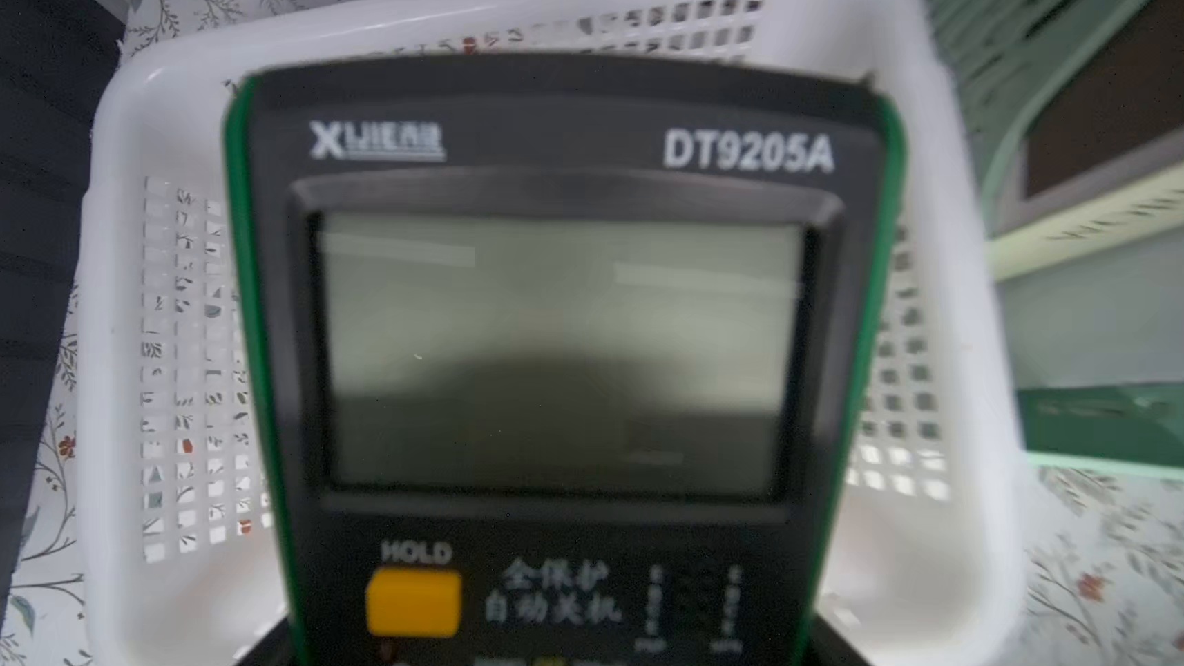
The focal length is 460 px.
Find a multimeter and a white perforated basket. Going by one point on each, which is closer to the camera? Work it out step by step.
Multimeter: pixel (561, 259), depth ≈ 5.8 cm
White perforated basket: pixel (810, 3), depth ≈ 19.6 cm
Compare the depths: 5.8 < 19.6
Closer to the camera: multimeter
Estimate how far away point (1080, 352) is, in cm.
18.8
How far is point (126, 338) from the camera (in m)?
0.195
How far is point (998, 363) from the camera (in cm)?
16.5
